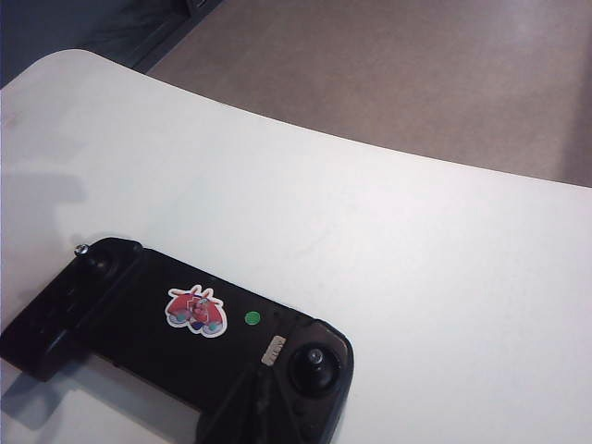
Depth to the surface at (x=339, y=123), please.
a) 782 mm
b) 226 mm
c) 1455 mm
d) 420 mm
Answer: c) 1455 mm
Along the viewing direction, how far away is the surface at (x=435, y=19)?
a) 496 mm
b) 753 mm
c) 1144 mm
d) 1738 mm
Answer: d) 1738 mm
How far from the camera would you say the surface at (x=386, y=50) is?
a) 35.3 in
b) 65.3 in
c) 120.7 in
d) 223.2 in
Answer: b) 65.3 in
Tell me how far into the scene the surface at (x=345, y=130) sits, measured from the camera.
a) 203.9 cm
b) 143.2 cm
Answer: b) 143.2 cm
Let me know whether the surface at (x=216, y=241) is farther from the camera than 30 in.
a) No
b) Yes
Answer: a) No
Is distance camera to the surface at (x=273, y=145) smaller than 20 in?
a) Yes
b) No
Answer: a) Yes
